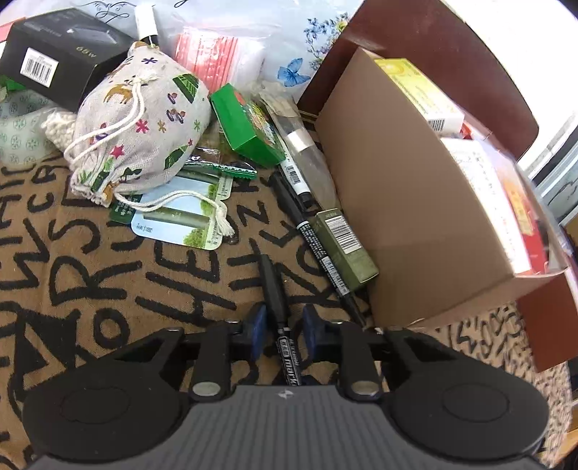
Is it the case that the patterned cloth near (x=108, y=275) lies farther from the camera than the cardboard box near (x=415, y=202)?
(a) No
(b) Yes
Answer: a
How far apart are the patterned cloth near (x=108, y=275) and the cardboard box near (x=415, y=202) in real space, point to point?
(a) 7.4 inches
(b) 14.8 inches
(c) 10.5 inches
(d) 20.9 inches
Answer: a
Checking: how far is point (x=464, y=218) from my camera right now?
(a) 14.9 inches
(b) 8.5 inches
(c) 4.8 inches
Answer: c
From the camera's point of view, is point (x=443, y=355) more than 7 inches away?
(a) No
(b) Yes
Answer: a
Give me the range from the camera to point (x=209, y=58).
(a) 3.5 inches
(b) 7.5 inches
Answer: b
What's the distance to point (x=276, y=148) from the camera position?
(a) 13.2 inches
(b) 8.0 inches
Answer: b
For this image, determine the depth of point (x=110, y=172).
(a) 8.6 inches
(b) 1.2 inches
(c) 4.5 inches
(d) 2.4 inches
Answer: c
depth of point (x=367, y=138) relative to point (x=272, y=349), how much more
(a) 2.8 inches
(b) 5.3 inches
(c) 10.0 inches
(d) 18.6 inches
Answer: a
